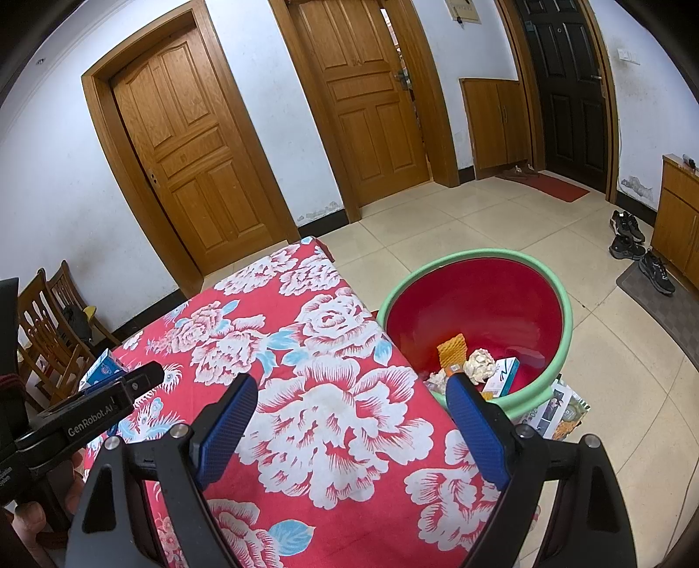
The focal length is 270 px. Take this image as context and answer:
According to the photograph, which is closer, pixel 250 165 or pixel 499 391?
pixel 499 391

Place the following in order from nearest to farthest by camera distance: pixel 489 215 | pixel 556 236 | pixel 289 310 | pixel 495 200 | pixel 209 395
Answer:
pixel 209 395 → pixel 289 310 → pixel 556 236 → pixel 489 215 → pixel 495 200

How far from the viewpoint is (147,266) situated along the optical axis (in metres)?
1.53

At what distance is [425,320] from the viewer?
42.4 cm

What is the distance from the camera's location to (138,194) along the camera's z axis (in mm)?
1281

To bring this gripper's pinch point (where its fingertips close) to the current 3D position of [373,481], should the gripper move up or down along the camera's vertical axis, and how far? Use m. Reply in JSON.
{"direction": "down", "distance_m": 0.094}

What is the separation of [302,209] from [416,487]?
1.77m

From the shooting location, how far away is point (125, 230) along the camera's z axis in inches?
51.85

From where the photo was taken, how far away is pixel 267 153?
4.634ft

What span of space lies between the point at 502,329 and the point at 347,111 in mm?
1866

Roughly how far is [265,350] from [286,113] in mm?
1585

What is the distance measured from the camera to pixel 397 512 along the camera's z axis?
0.468 feet

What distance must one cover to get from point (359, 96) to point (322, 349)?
78.94 inches

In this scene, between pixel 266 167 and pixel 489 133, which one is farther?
pixel 489 133

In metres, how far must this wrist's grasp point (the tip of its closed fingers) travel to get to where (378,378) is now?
0.11

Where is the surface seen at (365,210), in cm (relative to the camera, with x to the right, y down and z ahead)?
(11.5, -71.0, 196.3)

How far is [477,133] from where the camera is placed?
5.423 ft

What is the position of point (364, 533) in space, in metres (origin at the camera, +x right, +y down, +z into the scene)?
(0.010, 0.160, 0.136)

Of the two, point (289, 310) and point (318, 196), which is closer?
point (289, 310)

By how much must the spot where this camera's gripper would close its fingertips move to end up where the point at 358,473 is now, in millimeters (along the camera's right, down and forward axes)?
(5, 92, 45)

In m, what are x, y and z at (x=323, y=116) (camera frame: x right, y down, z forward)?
(-0.168, -1.173, 1.373)

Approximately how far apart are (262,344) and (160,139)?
1977 millimetres

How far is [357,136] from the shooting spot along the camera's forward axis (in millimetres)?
1711

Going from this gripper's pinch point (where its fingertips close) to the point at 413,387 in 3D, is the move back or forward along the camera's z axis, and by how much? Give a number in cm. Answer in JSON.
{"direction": "forward", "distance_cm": 8.8}

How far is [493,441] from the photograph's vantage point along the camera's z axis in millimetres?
68

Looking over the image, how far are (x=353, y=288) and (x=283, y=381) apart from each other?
1.05 meters

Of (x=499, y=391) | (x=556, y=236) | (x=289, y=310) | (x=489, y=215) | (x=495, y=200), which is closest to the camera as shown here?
(x=289, y=310)
